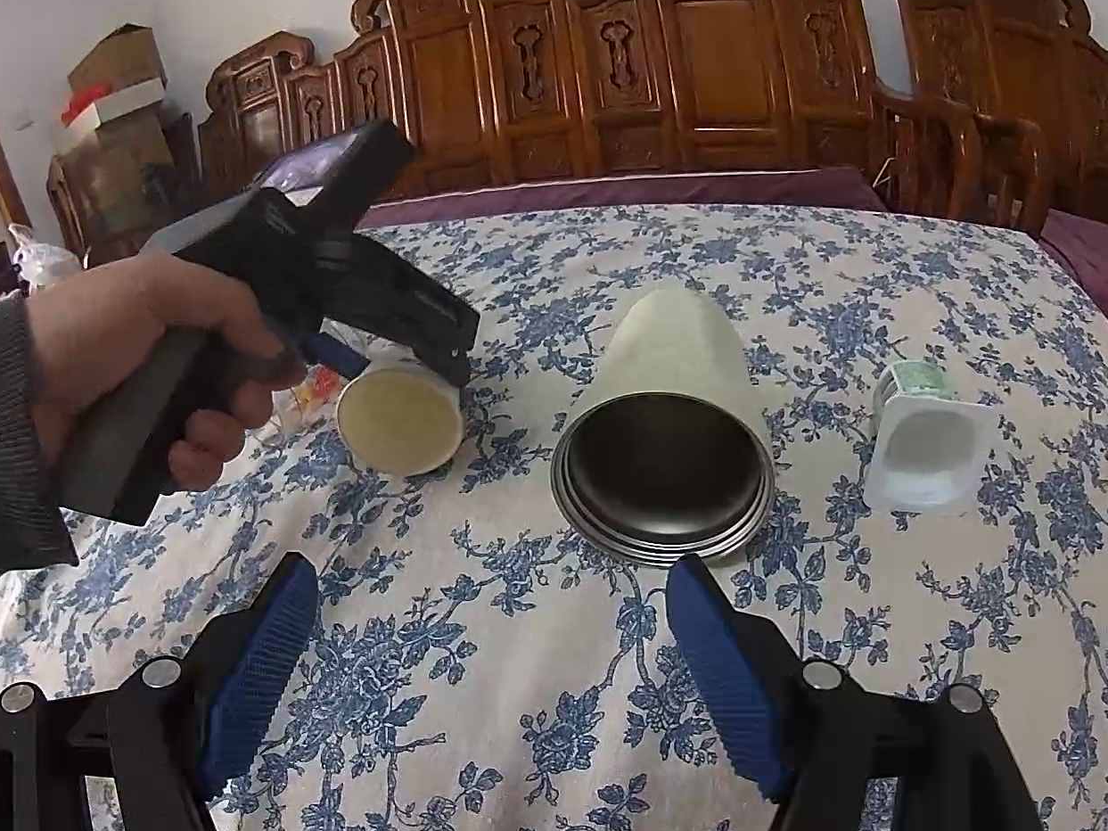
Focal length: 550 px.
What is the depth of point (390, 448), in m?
0.310
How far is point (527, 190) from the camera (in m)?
1.175
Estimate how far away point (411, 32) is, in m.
1.206
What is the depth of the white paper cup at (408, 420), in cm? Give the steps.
True span ≈ 7.2 cm
Edge pixels: (339, 397), (462, 438)
Span in pixels = √((462 - 339)² + (438 - 397)²) = 130 px
Depth = focal length × true span / span in pixels = 550 × 7.2 / 130 = 30.5 cm
